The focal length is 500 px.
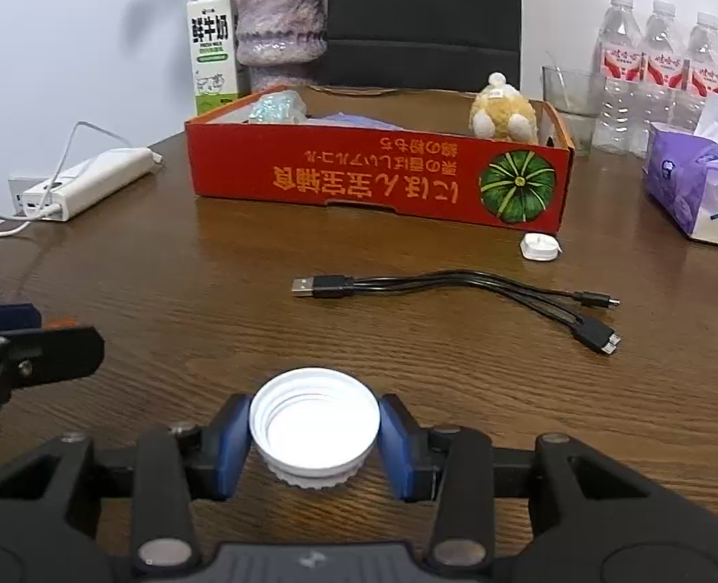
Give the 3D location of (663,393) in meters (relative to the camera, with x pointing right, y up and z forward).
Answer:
(0.154, -0.051, 0.215)

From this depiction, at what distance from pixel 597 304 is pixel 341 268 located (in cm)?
16.3

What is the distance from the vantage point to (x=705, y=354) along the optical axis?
0.239 m

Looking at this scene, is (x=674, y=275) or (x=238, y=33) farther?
(x=238, y=33)

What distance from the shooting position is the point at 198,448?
0.096 meters

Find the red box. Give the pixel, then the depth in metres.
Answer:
[381,176], 0.377 metres

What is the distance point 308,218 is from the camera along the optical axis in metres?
0.386

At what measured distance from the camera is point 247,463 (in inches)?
7.34

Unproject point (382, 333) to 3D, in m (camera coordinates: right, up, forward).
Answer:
(0.012, -0.022, 0.261)

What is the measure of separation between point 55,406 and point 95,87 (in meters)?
0.898

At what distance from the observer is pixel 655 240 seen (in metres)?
0.363

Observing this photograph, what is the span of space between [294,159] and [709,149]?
1.243 feet

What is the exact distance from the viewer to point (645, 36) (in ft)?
1.717

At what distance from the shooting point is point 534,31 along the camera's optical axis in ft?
1.938

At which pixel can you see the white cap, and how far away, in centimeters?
(314, 418), 13.3 centimeters

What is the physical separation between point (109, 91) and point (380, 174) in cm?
76.8

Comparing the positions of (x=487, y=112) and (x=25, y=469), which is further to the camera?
(x=487, y=112)

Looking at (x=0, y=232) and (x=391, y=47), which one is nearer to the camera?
(x=0, y=232)

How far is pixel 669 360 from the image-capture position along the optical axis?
0.235m
